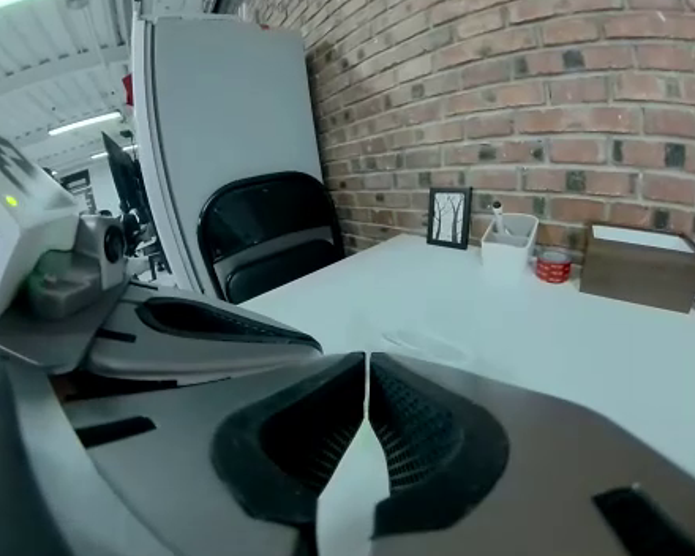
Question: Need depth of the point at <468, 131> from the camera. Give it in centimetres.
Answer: 42.7 cm

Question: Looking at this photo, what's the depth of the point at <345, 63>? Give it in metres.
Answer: 0.585 m

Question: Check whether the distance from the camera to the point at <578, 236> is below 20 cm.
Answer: No

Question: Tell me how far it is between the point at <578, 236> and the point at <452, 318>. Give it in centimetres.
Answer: 33.0 cm

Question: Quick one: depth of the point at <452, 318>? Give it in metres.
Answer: 0.330 m

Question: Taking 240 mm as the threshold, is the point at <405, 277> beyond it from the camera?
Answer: Yes

